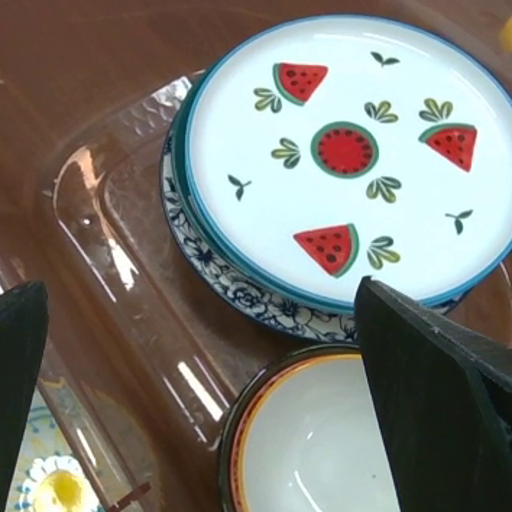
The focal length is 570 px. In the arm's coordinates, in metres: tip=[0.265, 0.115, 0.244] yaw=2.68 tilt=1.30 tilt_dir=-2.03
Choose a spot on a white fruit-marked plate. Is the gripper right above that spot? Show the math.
White fruit-marked plate: at (356, 151)
Going straight down, the gripper lands at: (196, 403)
Offset right in the picture ≈ 0.096 m
Offset up in the picture ≈ 0.141 m
Picture right, in the arm's axes = (cos(yaw), sin(yaw)) = (cos(2.68), sin(2.68)) = (-0.895, 0.445)
Picture up, in the arm's axes = (-sin(yaw), cos(yaw)) = (-0.445, -0.895)
Move = offset right · picture right + offset up · picture up = 0.096 · (-0.895, 0.445) + 0.141 · (-0.445, -0.895) = (-0.149, -0.083) m
New position = tip + move = (0.265, 0.115) + (-0.149, -0.083) = (0.116, 0.032) m
Distance to move = √((-0.149)² + (-0.083)²) = 0.171 m
Lined up (within 0.02 m)? 0.171 ≥ 0.02, so no
